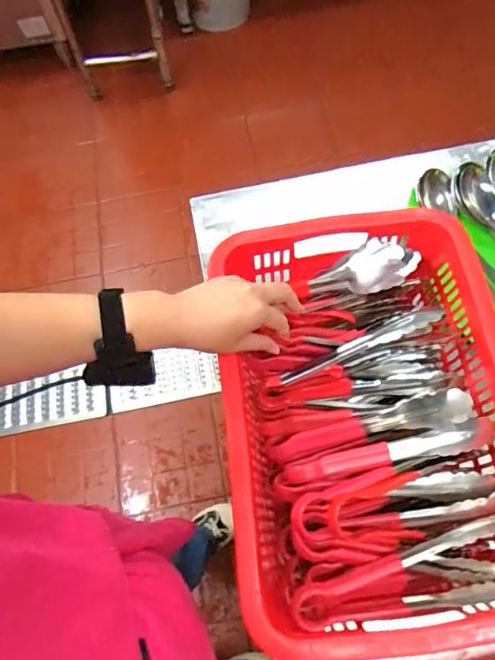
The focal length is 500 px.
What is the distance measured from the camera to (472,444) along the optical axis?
533 millimetres

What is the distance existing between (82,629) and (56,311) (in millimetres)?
255

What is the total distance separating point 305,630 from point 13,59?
2297 mm

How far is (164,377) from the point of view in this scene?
1484 mm

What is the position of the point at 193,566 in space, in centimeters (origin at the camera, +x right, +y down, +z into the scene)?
(-13.8, 61.0, 128.0)

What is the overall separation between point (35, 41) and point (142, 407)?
5.467 ft

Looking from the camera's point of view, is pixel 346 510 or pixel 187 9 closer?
pixel 346 510

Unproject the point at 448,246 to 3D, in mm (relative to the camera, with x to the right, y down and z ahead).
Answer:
(247, -103, 611)

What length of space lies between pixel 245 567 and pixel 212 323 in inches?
9.40

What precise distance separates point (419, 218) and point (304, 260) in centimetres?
15.3

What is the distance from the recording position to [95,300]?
1.492 ft

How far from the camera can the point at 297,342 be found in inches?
21.89

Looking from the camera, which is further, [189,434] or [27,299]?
[189,434]

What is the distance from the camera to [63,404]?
1.509m

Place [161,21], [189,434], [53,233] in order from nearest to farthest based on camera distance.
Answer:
[189,434] < [53,233] < [161,21]

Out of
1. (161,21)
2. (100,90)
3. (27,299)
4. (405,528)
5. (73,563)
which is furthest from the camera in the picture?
(161,21)

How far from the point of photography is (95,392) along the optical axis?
149.7 cm

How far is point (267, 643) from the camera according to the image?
44.8 centimetres

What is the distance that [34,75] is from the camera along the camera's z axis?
2025 millimetres

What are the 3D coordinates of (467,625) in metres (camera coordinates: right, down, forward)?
(0.196, 0.264, 0.442)

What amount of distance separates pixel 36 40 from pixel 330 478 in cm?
229.2

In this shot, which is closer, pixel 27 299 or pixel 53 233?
pixel 27 299

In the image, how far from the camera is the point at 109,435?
1.470 meters
